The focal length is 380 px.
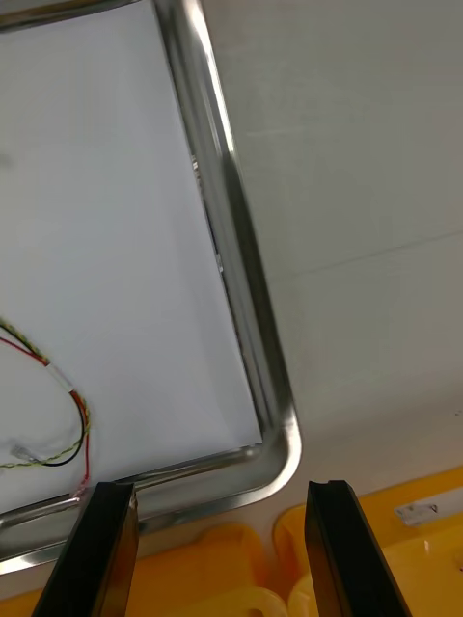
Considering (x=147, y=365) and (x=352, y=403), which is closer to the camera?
(x=147, y=365)

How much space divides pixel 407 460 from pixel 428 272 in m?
0.149

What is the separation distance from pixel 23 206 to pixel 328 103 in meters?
0.209

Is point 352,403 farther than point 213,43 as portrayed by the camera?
Yes

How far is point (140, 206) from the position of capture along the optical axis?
0.247 metres

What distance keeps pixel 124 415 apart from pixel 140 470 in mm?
44

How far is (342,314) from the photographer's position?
0.902ft

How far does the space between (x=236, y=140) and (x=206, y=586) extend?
288 millimetres

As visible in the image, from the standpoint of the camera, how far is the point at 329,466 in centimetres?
29.4

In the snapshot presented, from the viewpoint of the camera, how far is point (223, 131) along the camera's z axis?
216 mm

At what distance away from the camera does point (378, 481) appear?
30.1 centimetres

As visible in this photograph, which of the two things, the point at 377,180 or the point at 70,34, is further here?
the point at 377,180

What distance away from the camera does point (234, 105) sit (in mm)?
245

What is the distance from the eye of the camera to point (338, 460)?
0.965 ft

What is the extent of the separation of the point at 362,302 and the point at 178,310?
132mm

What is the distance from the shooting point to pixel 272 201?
25.7cm

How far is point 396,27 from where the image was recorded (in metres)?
0.248

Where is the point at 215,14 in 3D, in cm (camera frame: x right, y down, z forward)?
(-0.5, -18.4, 23.6)

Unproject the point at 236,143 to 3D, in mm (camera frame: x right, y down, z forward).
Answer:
(9, -108, 249)

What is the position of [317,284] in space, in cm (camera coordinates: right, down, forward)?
(6.7, -1.7, 27.0)

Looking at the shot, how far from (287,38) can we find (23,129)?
0.580 ft
